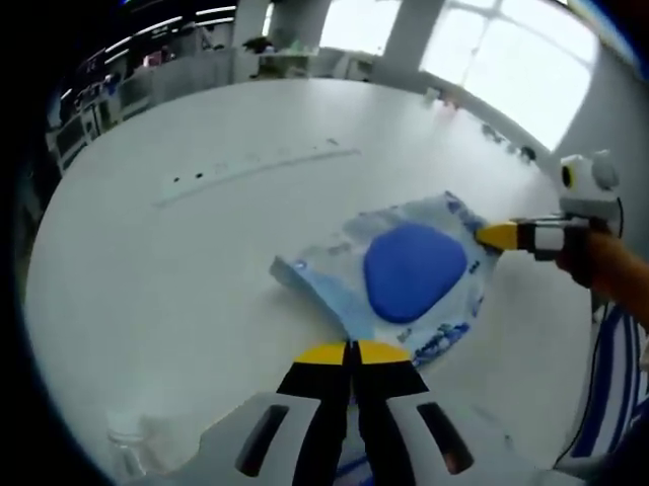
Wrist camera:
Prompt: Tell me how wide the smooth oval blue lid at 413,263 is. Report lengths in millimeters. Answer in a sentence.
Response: The true width of the smooth oval blue lid at 413,263 is 71 mm.

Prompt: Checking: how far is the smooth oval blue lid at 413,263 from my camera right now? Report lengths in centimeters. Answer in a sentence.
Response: From where the picture was taken, the smooth oval blue lid at 413,263 is about 16.3 cm away.

